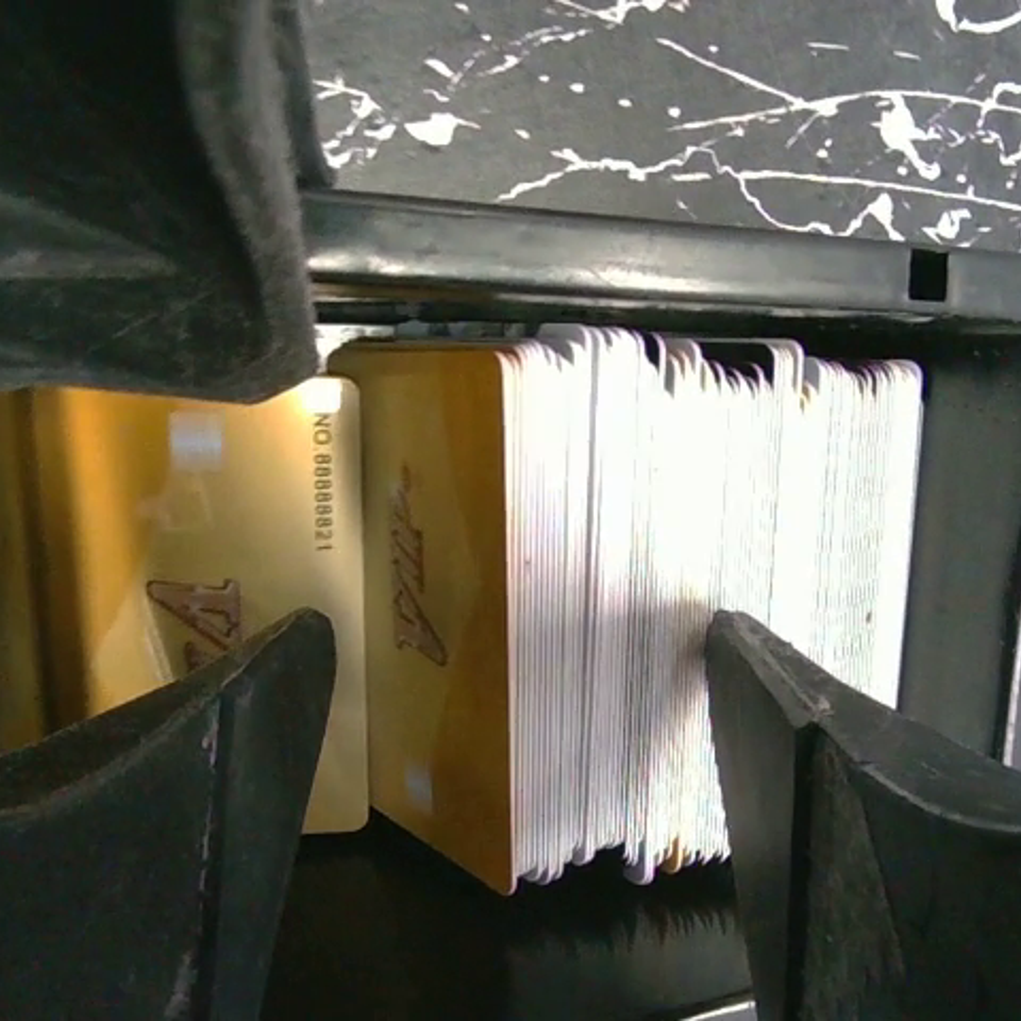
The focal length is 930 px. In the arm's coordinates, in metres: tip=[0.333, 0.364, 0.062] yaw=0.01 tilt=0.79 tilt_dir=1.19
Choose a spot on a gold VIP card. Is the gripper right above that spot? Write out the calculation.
Gold VIP card: pixel (188, 494)
Spot straight below the gripper: (514, 629)
Gap right in the picture ≈ -0.048 m
Gap up in the picture ≈ 0.021 m
Picture right, in the arm's axes = (cos(yaw), sin(yaw)) = (cos(0.01), sin(0.01)) = (1.000, 0.010)
Picture up, in the arm's axes = (-sin(yaw), cos(yaw)) = (-0.010, 1.000)
Move = gap right × picture right + gap up × picture up = -0.048 × (1.000, 0.010) + 0.021 × (-0.010, 1.000) = (-0.048, 0.021) m
Goal = tip + move = (0.333, 0.364) + (-0.048, 0.021) = (0.285, 0.385) m
Distance to move = √((-0.048)² + 0.021²) = 0.052 m
Lined up (within 0.02 m)? 0.052 ≥ 0.02, so no
